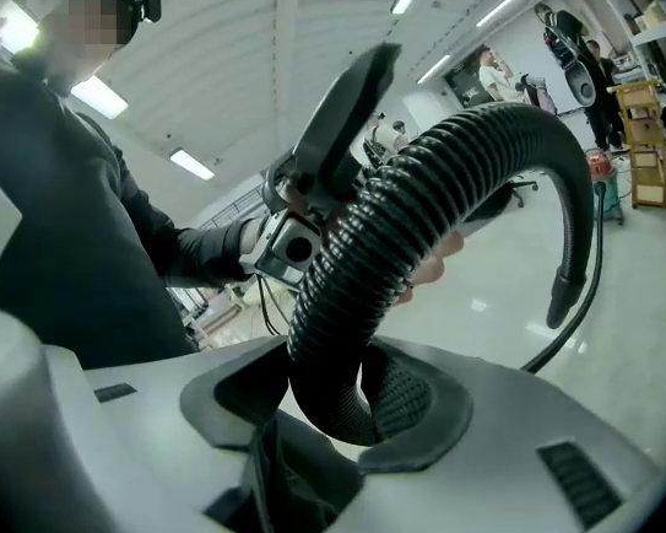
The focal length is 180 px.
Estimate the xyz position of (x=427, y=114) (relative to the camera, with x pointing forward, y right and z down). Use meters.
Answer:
(3.826, 2.671, -4.084)

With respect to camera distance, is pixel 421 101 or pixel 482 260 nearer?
pixel 482 260

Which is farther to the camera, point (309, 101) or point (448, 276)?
point (309, 101)

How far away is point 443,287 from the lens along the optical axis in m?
1.344

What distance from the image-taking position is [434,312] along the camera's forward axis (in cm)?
120.7

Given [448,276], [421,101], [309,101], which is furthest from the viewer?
[421,101]

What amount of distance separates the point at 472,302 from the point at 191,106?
3294mm

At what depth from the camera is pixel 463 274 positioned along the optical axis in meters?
1.305

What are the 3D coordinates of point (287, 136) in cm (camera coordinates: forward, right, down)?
(353.1, -102.0, -291.8)

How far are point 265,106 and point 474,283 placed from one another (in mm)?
3491

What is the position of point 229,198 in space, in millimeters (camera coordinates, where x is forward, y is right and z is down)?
(3865, -2461, -1588)

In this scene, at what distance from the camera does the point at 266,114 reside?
240.0cm

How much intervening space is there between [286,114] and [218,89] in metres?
1.618

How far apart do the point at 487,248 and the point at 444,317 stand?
77.2 centimetres

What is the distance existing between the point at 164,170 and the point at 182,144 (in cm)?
53.5

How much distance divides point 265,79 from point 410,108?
158.01 inches

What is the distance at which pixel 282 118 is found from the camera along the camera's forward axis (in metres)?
2.771

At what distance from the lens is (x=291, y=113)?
277.3cm

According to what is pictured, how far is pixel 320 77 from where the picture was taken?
216.2 centimetres

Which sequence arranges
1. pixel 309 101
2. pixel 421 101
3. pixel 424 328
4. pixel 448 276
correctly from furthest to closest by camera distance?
pixel 421 101 → pixel 309 101 → pixel 448 276 → pixel 424 328

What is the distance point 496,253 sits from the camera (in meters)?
1.217

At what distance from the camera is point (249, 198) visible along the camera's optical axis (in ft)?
12.840
